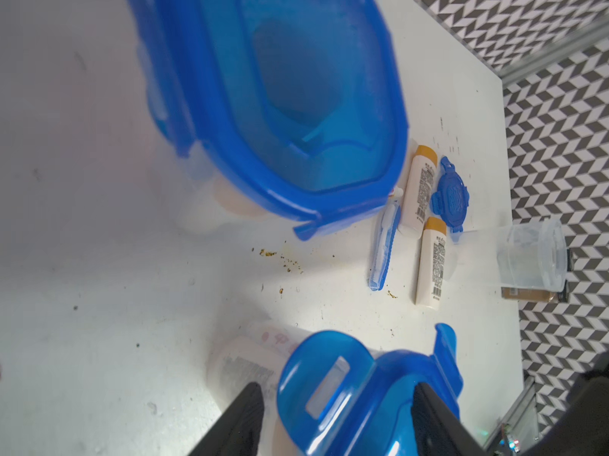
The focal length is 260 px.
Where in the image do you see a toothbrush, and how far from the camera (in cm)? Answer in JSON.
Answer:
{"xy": [384, 246], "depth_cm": 29.6}

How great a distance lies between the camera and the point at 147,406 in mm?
167

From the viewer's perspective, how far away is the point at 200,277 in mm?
193

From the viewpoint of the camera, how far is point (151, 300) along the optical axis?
0.175 m

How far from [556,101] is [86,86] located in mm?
809

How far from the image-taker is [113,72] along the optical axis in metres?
0.181

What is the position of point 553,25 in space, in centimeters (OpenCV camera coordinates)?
(48.6, -37.4, 48.5)

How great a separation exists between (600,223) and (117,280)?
0.796 metres

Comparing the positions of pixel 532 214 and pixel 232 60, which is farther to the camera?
pixel 532 214

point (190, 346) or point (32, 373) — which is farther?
point (190, 346)

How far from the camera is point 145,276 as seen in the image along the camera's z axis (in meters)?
0.175

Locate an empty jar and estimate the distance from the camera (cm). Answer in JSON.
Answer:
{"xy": [530, 256], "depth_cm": 27.7}

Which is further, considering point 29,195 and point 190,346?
point 190,346

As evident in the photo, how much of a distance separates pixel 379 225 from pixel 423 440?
25.1 cm

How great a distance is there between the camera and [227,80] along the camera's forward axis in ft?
0.221

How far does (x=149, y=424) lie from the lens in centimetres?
16.6

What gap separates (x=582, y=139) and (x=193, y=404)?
0.805 meters

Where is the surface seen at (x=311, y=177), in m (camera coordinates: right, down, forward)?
(0.003, -0.014, 0.078)

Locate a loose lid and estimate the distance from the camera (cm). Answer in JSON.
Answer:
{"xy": [449, 193], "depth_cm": 38.8}

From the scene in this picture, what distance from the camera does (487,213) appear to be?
483mm
